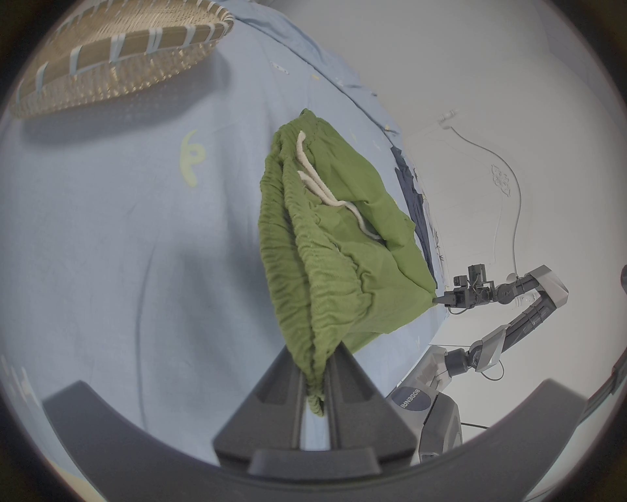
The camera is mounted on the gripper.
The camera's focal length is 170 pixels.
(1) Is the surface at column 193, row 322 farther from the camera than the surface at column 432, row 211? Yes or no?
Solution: no
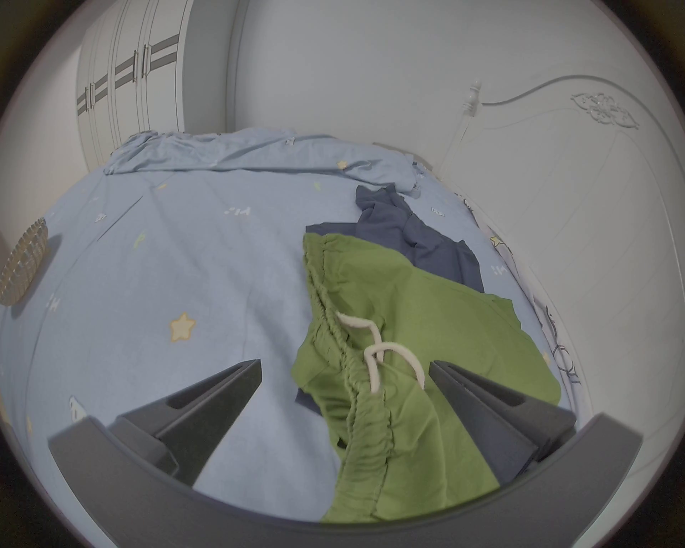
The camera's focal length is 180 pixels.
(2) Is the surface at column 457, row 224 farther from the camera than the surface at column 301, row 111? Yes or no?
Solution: no
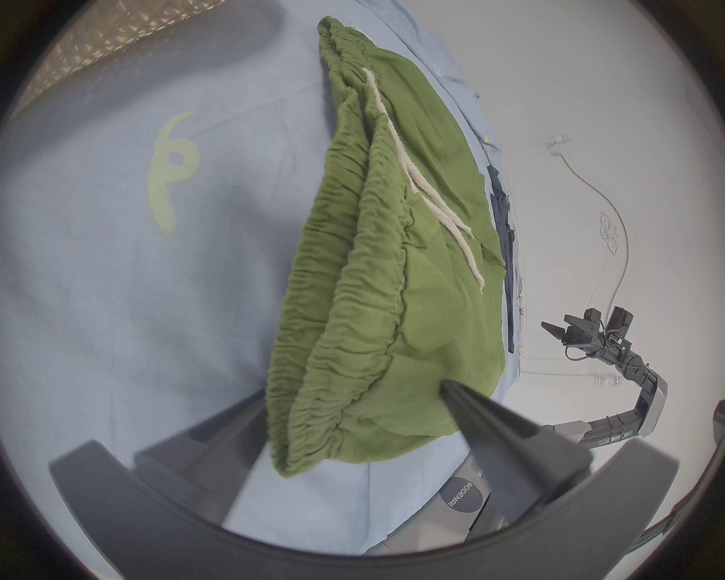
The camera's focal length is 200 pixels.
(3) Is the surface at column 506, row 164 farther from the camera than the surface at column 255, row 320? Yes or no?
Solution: yes
